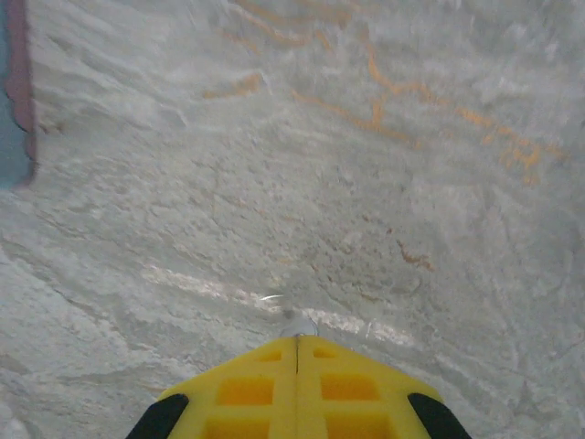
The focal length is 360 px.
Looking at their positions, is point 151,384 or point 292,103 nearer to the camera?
point 292,103

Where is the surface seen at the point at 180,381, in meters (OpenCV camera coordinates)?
(-0.049, 0.070, 0.154)

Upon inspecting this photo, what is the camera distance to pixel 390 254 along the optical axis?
0.420 feet

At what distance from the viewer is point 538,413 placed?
126mm

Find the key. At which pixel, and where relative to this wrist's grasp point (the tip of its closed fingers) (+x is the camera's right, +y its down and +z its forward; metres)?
[294, 322], offset (-0.001, 0.005, 0.046)

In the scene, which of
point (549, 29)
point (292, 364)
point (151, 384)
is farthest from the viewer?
point (151, 384)

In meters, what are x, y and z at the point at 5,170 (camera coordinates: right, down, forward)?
(-0.121, -0.021, 0.149)

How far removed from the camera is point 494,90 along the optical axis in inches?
4.47

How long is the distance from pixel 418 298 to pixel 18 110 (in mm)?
176

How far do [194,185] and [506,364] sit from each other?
132 mm

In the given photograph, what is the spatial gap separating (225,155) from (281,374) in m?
0.087

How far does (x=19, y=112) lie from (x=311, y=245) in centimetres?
13.3

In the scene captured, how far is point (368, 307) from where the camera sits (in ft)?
0.435

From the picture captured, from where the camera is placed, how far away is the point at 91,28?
0.138 metres

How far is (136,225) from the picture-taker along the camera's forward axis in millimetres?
147

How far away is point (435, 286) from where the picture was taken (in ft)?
0.415

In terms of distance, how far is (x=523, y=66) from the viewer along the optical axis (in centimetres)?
11.1

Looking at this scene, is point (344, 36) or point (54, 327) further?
point (54, 327)
